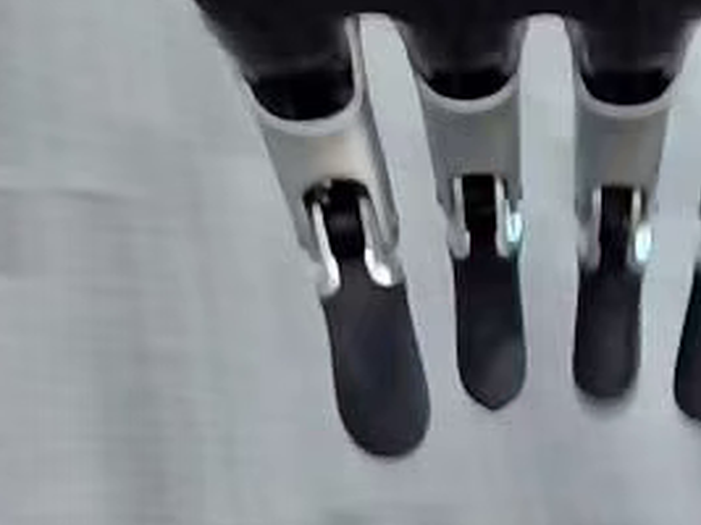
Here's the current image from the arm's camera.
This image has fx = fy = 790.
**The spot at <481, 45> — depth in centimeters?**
~10.0 cm.

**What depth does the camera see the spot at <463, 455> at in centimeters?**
~64.4 cm.

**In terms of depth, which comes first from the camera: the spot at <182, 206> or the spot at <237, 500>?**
The spot at <237, 500>.

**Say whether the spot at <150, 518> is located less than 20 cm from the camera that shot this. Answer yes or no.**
No.

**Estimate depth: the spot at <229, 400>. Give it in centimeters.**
~63.5 cm.

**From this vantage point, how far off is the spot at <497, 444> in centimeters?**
~65.5 cm.

